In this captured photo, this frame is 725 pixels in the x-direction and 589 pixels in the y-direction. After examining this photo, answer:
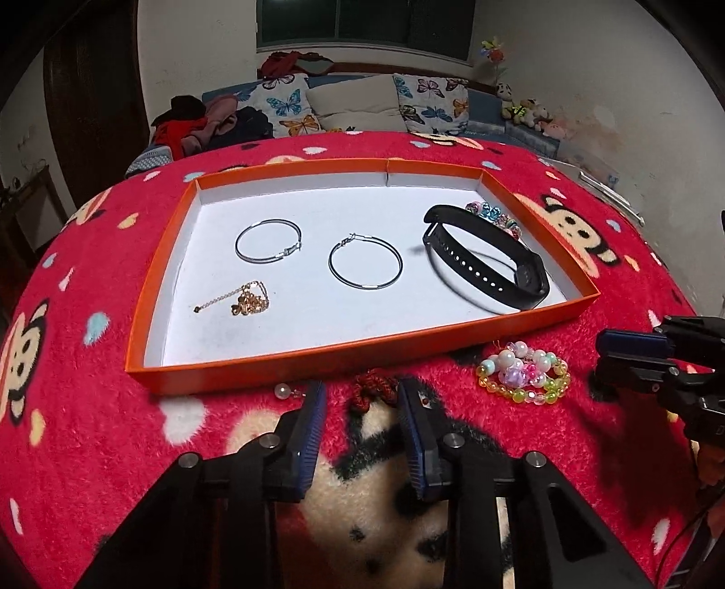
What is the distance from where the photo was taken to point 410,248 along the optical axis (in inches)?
7.81

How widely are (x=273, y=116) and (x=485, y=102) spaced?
1.60 meters

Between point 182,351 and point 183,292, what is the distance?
4.6 centimetres

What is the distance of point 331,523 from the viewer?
9.2cm

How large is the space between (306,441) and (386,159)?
24.8cm

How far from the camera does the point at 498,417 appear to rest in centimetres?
12.5

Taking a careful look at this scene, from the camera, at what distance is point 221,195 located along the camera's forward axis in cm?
21.7

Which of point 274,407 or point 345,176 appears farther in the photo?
point 345,176

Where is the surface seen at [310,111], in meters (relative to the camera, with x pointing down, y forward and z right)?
(-1.198, 1.294, -0.309)

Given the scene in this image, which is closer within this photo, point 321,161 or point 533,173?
point 321,161

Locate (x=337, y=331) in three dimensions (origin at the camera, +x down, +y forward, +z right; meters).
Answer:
(0.009, 0.150, -0.014)

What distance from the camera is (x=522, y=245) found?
0.604ft

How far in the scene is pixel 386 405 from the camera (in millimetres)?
127

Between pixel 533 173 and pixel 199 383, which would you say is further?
pixel 533 173

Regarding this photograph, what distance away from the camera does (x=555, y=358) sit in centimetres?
13.8

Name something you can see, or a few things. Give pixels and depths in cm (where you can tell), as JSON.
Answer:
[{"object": "black wristband", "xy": [487, 258]}, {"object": "pearl bead", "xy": [283, 390], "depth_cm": 12.4}, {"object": "red knotted cord", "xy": [372, 385]}, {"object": "pastel bead bracelet", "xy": [526, 373]}, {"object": "orange tray", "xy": [313, 363], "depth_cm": 11.6}, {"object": "gold chain", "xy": [249, 299]}]

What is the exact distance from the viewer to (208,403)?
4.66 inches

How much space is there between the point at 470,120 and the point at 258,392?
233.5cm
